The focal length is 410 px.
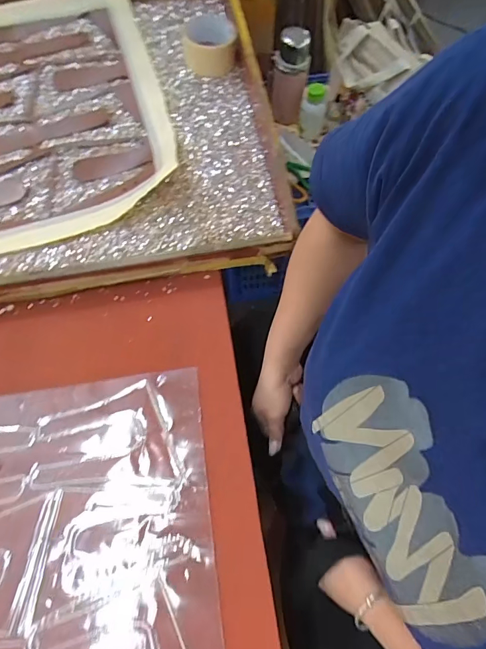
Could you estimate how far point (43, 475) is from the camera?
18.07 inches

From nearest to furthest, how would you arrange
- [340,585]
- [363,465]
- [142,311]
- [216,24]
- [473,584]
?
[473,584] < [363,465] < [340,585] < [142,311] < [216,24]

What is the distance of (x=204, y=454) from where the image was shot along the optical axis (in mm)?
466

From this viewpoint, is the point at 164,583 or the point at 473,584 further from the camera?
the point at 164,583

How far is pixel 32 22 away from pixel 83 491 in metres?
0.79

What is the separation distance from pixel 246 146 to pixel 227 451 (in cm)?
44.1

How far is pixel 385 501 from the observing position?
0.863 ft

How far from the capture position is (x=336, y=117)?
96.9 cm

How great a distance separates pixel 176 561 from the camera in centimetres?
42.9

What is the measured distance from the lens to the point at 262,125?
0.63 meters

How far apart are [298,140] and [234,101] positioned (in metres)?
0.38

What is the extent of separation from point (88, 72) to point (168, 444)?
2.025 feet

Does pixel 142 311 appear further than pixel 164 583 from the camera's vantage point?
Yes

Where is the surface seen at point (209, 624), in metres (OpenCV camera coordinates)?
(-0.032, 0.293, 0.416)

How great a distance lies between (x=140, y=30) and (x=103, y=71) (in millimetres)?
109

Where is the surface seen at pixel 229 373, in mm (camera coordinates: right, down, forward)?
(-16, 59, 496)

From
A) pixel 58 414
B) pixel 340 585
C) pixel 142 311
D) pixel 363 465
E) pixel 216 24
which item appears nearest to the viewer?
pixel 363 465

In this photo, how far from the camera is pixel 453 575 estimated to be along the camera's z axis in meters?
0.22

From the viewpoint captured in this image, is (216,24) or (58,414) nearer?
(58,414)

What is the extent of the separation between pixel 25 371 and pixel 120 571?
0.26 m

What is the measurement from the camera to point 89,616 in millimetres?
416

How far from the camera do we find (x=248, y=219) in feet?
1.83

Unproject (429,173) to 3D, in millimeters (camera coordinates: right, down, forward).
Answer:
(100, -81, 210)
